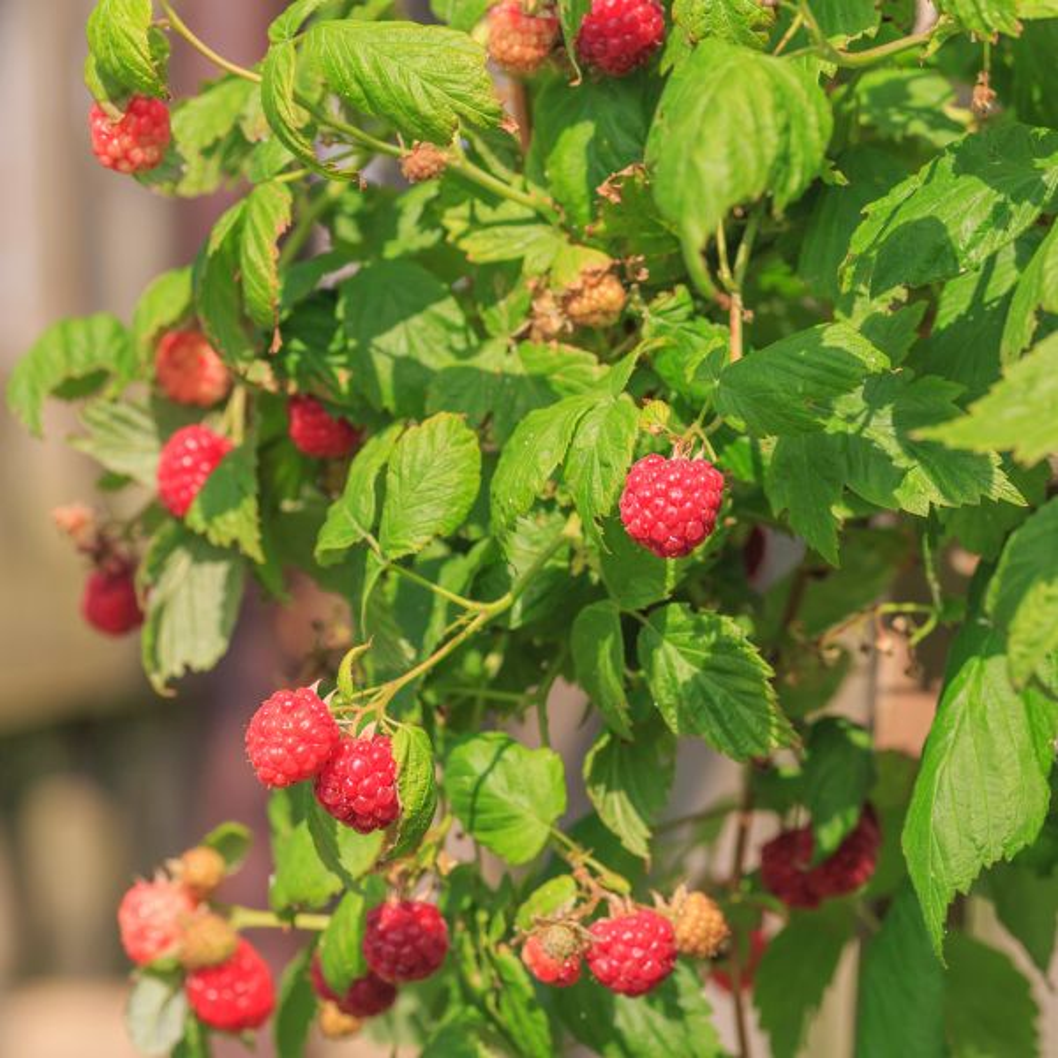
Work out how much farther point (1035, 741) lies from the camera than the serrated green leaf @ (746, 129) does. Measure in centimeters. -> approx. 9.8 centimeters
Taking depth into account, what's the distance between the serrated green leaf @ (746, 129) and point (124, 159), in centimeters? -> approx. 21.5 centimeters
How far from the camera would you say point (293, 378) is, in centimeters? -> approx. 74.0 centimeters
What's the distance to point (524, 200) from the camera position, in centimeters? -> approx. 70.1 centimeters
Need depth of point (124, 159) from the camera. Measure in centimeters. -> approx. 70.4 centimeters
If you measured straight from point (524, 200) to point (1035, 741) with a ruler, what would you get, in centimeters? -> approx. 18.4 centimeters
